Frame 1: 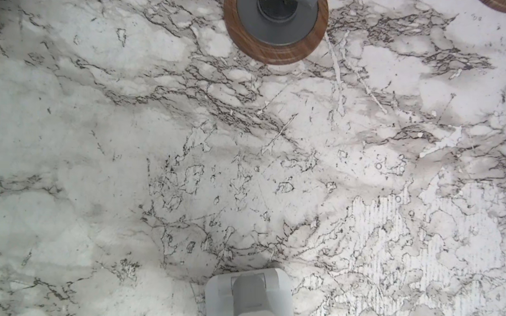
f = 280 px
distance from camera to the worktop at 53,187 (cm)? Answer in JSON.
{"value_cm": 22.1}
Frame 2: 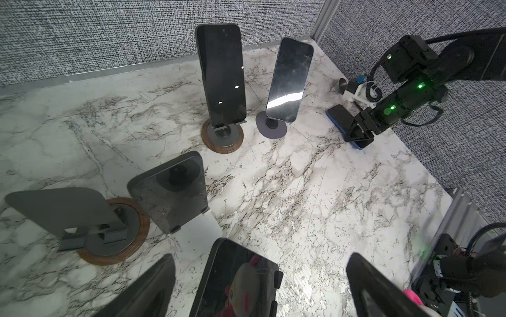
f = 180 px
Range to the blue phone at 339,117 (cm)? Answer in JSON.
{"value_cm": 52.9}
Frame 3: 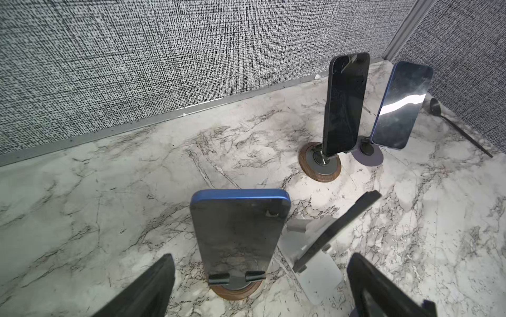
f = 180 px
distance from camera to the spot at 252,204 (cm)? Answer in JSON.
{"value_cm": 12.2}
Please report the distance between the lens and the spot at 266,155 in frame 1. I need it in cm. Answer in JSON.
{"value_cm": 23.9}
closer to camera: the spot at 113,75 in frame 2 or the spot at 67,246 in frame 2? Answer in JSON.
{"value": "spot at 67,246 in frame 2"}
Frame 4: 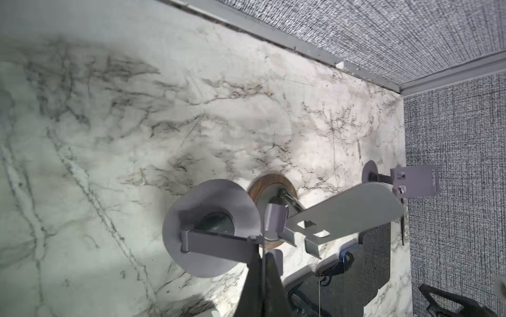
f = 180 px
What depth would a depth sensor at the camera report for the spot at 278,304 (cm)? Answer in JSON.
{"value_cm": 6.1}
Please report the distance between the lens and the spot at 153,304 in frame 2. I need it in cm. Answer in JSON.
{"value_cm": 7.7}
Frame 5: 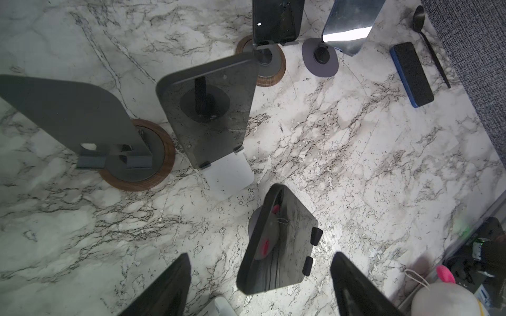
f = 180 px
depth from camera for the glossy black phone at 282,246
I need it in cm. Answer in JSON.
{"value_cm": 14.3}
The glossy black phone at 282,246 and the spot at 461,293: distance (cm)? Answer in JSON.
{"value_cm": 35.2}
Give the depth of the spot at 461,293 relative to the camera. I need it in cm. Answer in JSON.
{"value_cm": 27.7}
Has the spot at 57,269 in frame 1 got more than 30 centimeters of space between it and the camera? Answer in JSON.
{"value": false}
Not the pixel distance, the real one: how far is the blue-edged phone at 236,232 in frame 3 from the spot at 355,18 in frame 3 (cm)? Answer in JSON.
{"value_cm": 64.2}
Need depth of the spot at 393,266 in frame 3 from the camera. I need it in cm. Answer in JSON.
{"value_cm": 30.3}
